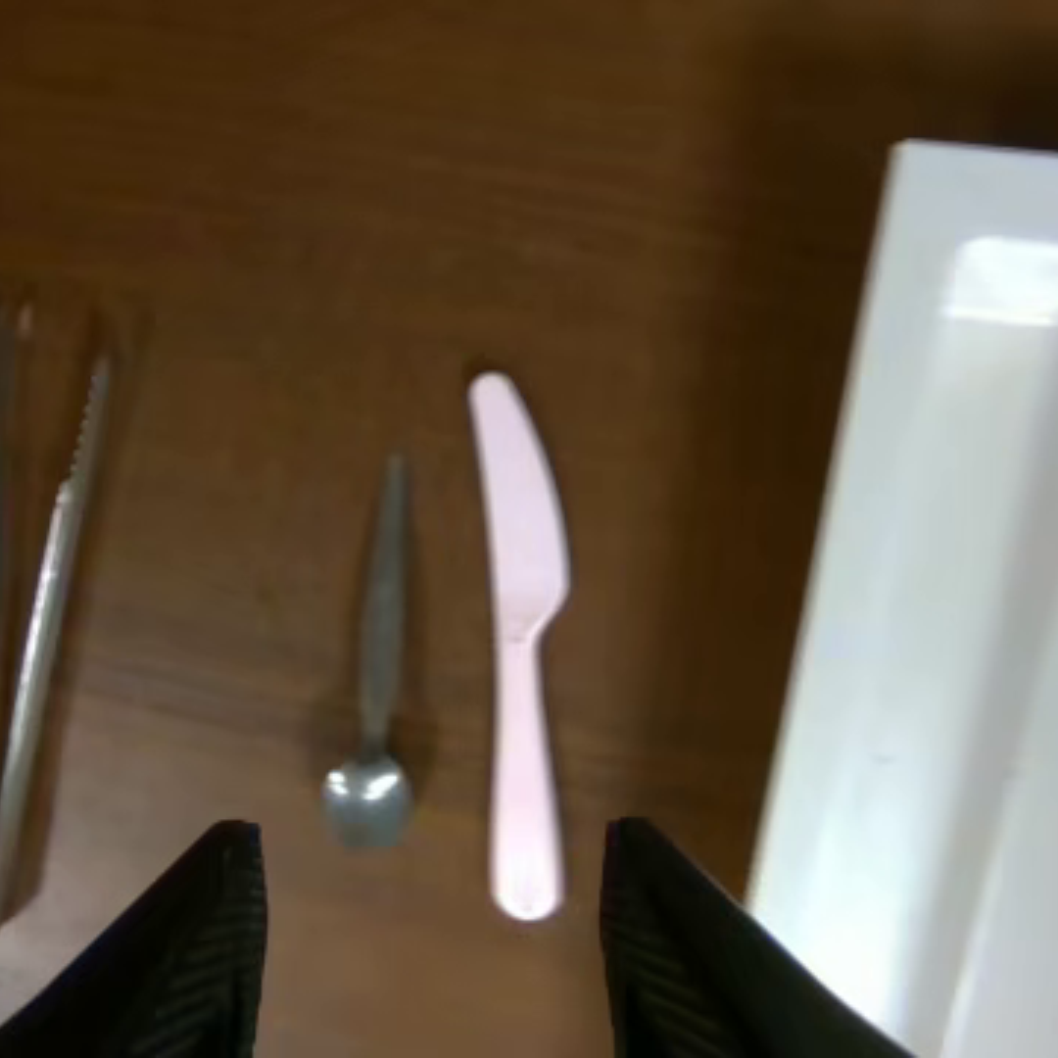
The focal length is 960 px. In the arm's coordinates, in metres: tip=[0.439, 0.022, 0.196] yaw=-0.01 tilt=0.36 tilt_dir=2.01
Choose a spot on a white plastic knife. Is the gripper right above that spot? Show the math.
White plastic knife: pixel (518, 486)
Spot straight below the gripper: (546, 557)
Error right in the image ≈ -0.009 m
Error up in the image ≈ 0.022 m
Image right, in the arm's axes = (cos(yaw), sin(yaw)) = (cos(-0.01), sin(-0.01)) = (1.000, -0.010)
Image up, in the arm's axes = (-sin(yaw), cos(yaw)) = (0.010, 1.000)
Move = error right × image right + error up × image up = -0.009 × (1.000, -0.010) + 0.022 × (0.010, 1.000) = (-0.009, 0.022) m
Target = tip + move = (0.439, 0.022) + (-0.009, 0.022) = (0.430, 0.044) m
Distance to move = √((-0.009)² + 0.022²) = 0.024 m
Lined up (within 0.02 m)? 0.024 ≥ 0.02, so no
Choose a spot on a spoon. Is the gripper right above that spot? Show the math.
Spoon: pixel (368, 789)
Spot straight below the gripper: (546, 557)
Error right in the image ≈ -0.055 m
Error up in the image ≈ -0.077 m
Image right, in the arm's axes = (cos(yaw), sin(yaw)) = (cos(-0.01), sin(-0.01)) = (1.000, -0.010)
Image up, in the arm's axes = (-sin(yaw), cos(yaw)) = (0.010, 1.000)
Move = error right × image right + error up × image up = -0.055 × (1.000, -0.010) + (-0.077) × (0.010, 1.000) = (-0.056, -0.076) m
Target = tip + move = (0.439, 0.022) + (-0.056, -0.076) = (0.383, -0.054) m
Distance to move = √((-0.056)² + (-0.076)²) = 0.094 m
Lined up (within 0.02 m)? 0.094 ≥ 0.02, so no
